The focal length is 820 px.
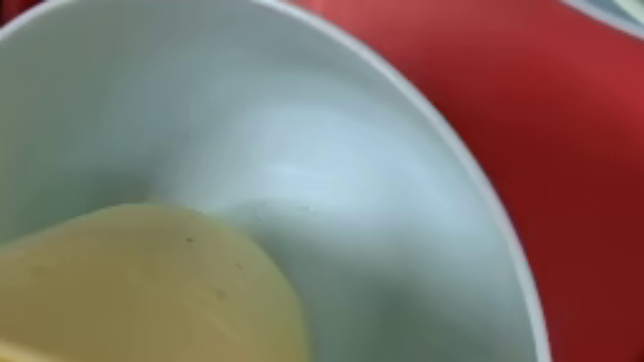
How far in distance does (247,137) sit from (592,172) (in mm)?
61

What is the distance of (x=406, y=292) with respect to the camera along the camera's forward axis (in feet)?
0.496

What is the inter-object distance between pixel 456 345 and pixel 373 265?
0.022 meters

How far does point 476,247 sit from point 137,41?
6.6 cm

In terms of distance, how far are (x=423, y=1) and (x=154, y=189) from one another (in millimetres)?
62

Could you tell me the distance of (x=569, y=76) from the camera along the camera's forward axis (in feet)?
0.460

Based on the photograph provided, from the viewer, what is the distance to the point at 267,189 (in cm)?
15.7

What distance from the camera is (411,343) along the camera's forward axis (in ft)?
0.498

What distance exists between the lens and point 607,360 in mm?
142

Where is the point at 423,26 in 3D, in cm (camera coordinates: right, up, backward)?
(1.8, 2.7, -14.9)

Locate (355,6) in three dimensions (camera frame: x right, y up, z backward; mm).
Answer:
(6, 32, -154)

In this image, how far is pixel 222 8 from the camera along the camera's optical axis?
0.124 metres

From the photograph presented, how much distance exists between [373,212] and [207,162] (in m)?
0.033

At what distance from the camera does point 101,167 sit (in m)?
0.154

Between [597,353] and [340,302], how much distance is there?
4.8cm

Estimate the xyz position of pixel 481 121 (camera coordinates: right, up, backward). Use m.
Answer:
(0.028, 0.010, -0.147)

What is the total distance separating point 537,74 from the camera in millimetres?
143

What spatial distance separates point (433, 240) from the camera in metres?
0.145
